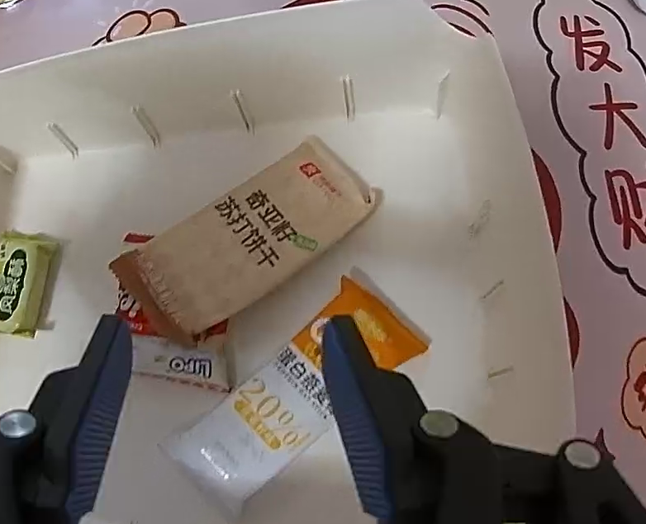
Operator: From the camera, how far is point (397, 363)?
A. 49.1 centimeters
B. 23.3 centimeters
C. 103.4 centimeters
D. 217.7 centimeters
Robot: B. 23.3 centimeters
Operator: From the camera, how far is point (85, 92)?
A. 43.1 centimeters
B. 24.2 centimeters
C. 13.6 centimeters
Robot: B. 24.2 centimeters
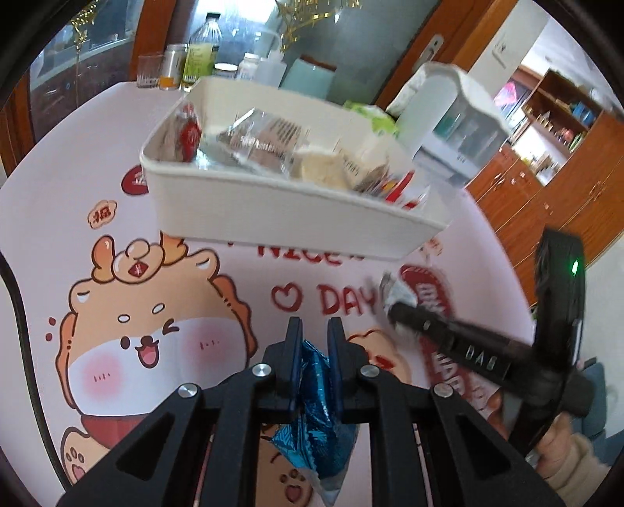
Operator: From the camera, how far is point (239, 109)?
A. 269.1 centimeters
B. 62.2 centimeters
C. 29.9 centimeters
D. 129.4 centimeters
Robot: C. 29.9 centimeters
Operator: From the camera, how far is point (396, 293)?
A. 12.7 centimeters
B. 20.8 centimeters
Robot: B. 20.8 centimeters
